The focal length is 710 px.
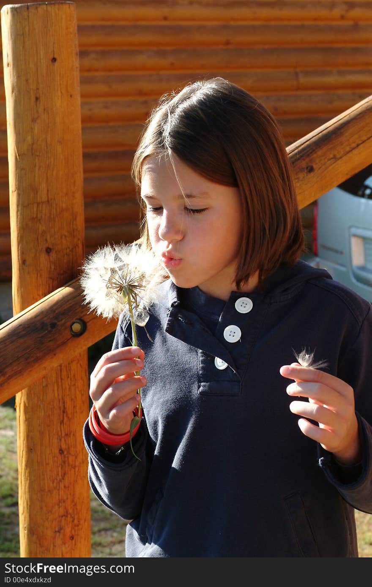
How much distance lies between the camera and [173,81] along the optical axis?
7145mm

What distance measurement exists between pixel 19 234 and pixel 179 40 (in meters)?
5.48

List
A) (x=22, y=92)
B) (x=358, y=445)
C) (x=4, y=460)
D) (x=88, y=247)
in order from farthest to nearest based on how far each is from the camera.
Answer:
(x=88, y=247), (x=4, y=460), (x=22, y=92), (x=358, y=445)

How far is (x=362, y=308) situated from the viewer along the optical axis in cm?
160

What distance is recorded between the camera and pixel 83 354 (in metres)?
2.18

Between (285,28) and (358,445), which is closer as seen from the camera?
(358,445)

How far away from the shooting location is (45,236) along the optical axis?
6.90ft

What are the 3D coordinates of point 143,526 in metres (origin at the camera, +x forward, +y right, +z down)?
(1.70, -0.10, 0.56)

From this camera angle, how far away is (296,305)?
163cm

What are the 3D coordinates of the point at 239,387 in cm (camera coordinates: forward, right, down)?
(157, 12, 21)

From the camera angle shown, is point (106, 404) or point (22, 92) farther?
point (22, 92)

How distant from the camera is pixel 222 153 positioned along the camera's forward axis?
1.55 meters

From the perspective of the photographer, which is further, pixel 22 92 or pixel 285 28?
pixel 285 28

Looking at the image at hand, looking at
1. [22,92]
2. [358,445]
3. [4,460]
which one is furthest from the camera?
[4,460]

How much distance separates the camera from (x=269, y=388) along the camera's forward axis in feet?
5.17

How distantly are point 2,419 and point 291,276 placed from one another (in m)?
4.11

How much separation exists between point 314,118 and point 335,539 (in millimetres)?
6800

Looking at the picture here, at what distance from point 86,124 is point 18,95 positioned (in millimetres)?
5119

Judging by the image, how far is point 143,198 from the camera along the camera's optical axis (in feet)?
5.28

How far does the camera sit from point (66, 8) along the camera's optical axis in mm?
2043

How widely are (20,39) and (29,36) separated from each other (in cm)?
3

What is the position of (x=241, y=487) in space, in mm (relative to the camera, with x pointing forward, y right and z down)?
(1564, 122, 426)

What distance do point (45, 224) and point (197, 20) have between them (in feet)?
18.6
